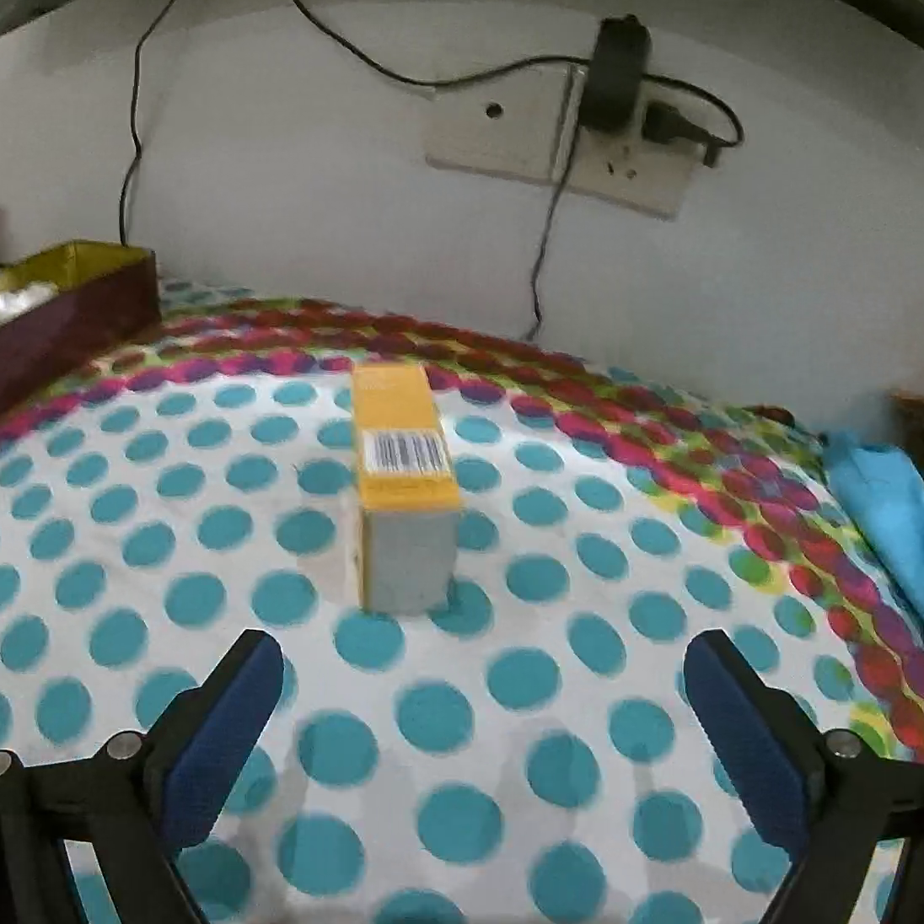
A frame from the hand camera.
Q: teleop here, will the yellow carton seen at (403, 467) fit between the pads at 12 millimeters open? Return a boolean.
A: false
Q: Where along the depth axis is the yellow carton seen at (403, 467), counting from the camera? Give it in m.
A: 0.156 meters
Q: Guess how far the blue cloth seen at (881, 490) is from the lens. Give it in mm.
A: 255 millimeters
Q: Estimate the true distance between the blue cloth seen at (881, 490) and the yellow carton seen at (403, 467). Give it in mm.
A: 290 millimeters
